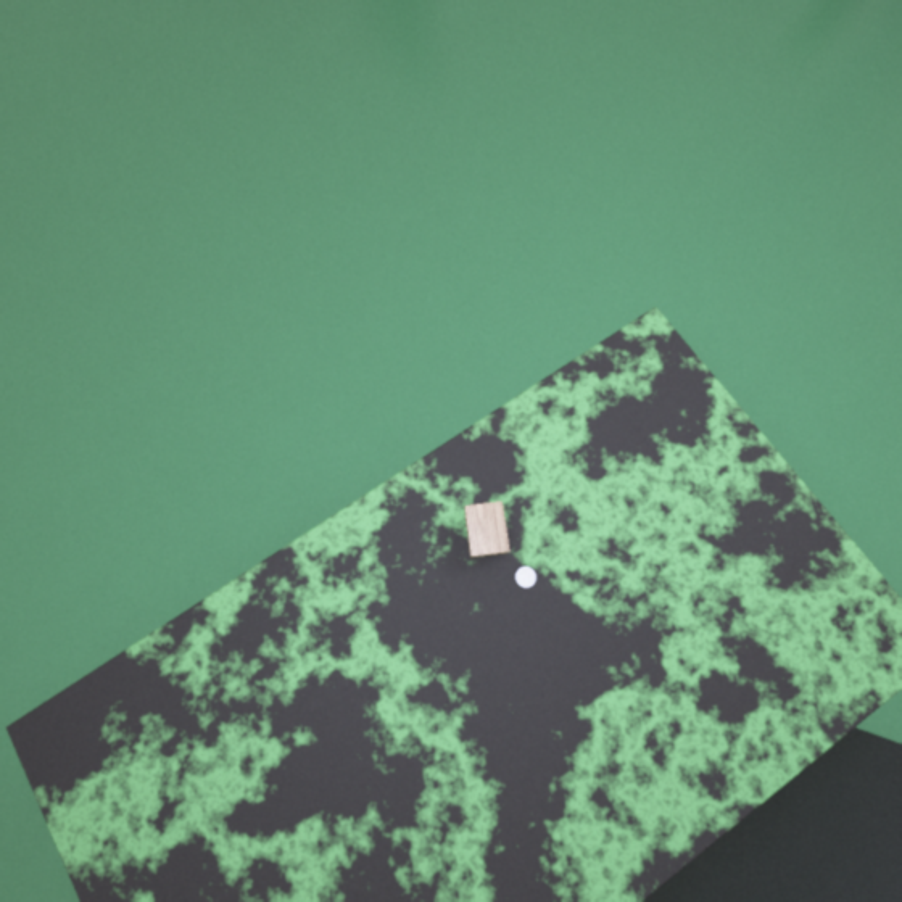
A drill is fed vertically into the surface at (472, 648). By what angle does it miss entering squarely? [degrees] 0
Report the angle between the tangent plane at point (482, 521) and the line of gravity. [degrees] 90
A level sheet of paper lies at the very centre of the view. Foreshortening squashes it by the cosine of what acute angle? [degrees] 14
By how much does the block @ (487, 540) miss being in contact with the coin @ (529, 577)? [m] 0.023
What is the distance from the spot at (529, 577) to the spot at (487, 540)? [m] 0.073
